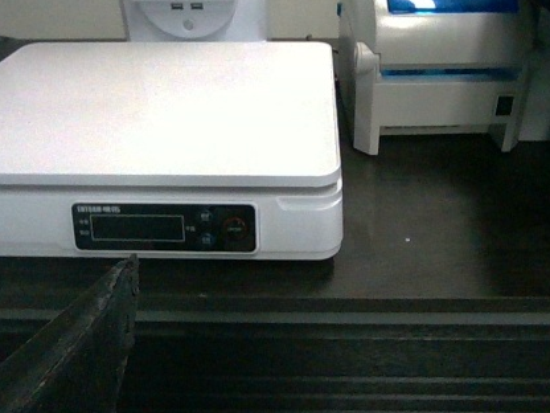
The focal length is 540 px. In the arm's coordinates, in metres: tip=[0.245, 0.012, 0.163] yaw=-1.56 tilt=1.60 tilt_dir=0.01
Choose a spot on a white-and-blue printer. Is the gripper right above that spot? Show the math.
White-and-blue printer: pixel (443, 50)
Going straight down, the gripper lands: below the picture
Error right in the picture: about 0.119 m
Error up in the picture: about 0.411 m
Picture right, in the arm's axes = (cos(yaw), sin(yaw)) = (cos(-1.56), sin(-1.56)) = (0.011, -1.000)
Picture up, in the arm's axes = (-sin(yaw), cos(yaw)) = (1.000, 0.011)
Move = error right * picture right + error up * picture up = 0.119 * (0.011, -1.000) + 0.411 * (1.000, 0.011) = (0.412, -0.114) m
New position = tip + move = (0.245, 0.012) + (0.412, -0.114) = (0.657, -0.102) m
Distance to move = sqrt(0.412^2 + (-0.114)^2) = 0.427 m
Lined up (within 0.02 m)? 0.427 >= 0.02, so no
